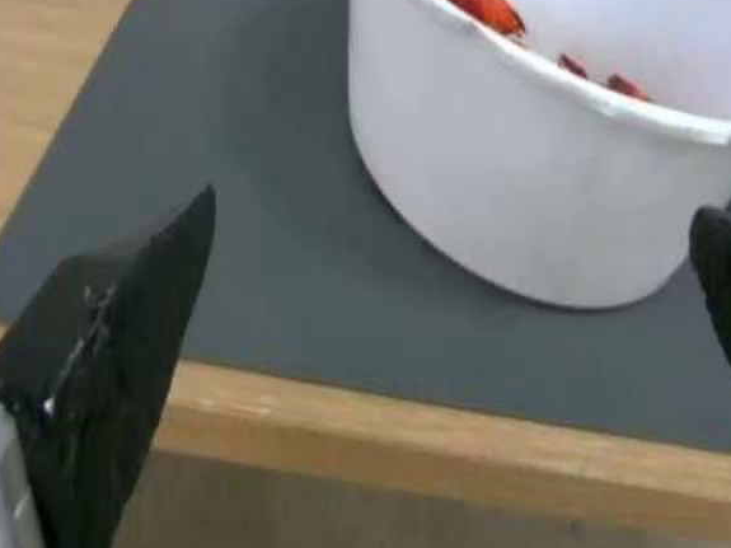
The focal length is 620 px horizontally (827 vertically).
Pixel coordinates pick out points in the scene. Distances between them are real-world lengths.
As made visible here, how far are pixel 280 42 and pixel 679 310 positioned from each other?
0.249 meters

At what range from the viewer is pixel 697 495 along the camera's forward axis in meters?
0.242

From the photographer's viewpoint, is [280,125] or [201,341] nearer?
[201,341]

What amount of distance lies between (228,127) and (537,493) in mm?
196

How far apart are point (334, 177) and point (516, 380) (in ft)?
0.385

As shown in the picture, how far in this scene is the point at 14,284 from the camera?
0.237m

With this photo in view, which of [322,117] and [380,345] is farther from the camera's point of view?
[322,117]

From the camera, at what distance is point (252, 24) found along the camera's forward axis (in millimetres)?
377

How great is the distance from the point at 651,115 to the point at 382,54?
112 mm

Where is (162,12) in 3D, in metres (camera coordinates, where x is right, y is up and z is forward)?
(-0.120, 0.117, 0.367)

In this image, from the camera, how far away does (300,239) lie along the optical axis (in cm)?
28.1

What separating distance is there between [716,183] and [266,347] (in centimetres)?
18.4

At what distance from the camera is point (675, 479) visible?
0.244 metres

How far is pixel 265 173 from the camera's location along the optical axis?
0.988 ft

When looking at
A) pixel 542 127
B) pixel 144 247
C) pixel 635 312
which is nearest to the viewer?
pixel 144 247

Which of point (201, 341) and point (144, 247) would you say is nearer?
point (144, 247)

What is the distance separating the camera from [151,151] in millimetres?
294

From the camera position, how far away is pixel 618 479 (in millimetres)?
240

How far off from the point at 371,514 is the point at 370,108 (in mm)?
813

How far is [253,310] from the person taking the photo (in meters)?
0.252

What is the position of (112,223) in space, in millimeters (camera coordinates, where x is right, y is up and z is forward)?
(-105, 16, 263)

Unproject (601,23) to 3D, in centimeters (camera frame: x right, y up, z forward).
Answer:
(14.7, 11.7, 37.1)

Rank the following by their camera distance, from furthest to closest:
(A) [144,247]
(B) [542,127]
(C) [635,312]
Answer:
(C) [635,312] → (B) [542,127] → (A) [144,247]
